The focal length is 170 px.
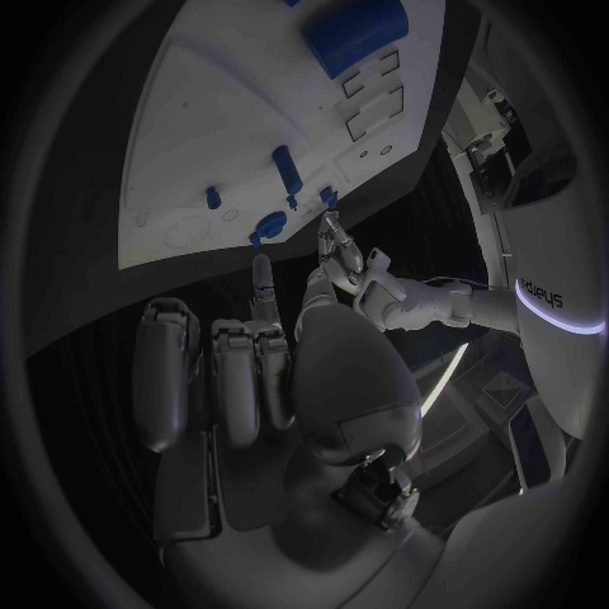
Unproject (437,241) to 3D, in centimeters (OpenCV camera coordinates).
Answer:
(109.9, -40.3, 108.2)

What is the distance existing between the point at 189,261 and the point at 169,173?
8.05 inches

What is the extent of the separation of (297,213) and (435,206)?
1.379 m

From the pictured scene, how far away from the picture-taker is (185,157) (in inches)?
3.50

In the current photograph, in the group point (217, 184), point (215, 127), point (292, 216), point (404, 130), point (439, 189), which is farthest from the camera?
point (439, 189)

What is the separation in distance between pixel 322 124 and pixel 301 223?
259mm

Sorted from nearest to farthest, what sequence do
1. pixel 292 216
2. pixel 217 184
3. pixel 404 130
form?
pixel 217 184 → pixel 404 130 → pixel 292 216

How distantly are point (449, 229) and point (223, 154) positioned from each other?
5.228ft

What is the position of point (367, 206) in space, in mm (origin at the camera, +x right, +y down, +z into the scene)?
(234, -276, 536)

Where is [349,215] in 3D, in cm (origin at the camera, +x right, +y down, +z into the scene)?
(16.4, -24.0, 53.0)

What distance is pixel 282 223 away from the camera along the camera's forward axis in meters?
0.302

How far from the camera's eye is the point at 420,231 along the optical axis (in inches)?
44.25

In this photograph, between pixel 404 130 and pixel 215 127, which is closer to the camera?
pixel 215 127

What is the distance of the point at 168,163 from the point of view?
3.23 inches

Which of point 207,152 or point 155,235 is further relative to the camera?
point 155,235

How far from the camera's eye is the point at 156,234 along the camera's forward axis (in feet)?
0.486

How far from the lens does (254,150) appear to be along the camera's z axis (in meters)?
0.122

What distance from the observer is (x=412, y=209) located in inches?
44.08

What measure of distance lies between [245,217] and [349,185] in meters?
0.216

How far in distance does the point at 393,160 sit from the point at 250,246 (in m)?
0.348

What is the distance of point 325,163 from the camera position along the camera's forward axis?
0.208 meters

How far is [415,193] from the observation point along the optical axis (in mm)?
1077
